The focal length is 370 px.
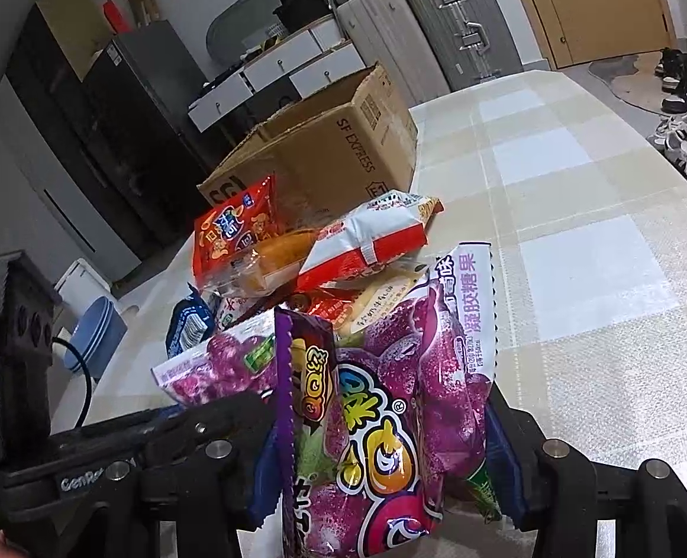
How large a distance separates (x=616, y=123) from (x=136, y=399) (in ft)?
2.036

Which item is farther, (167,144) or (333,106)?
(167,144)

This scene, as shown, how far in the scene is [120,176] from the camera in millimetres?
2472

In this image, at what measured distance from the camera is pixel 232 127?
2134mm

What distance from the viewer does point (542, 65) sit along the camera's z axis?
1.762 meters

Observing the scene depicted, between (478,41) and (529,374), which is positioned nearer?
(529,374)

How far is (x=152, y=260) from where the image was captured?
304.9cm

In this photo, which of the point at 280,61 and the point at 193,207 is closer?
the point at 280,61

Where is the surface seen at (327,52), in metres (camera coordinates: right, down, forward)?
(-0.113, -1.152, 1.600)

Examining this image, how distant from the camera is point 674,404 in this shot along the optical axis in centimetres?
10.5

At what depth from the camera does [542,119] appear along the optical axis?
335mm

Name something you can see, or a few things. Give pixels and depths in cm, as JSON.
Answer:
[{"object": "purple-edged grape gummy bag", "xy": [417, 413], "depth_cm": 10.1}, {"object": "suitcases", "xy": [429, 22], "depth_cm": 136.6}]

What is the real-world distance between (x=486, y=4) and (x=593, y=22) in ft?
3.160

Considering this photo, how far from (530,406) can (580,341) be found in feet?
0.147

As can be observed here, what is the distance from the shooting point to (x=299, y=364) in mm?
103

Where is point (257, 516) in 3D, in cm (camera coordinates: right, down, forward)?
(-2.0, 5.1, 6.5)

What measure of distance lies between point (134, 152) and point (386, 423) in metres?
2.853

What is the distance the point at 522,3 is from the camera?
1517 mm
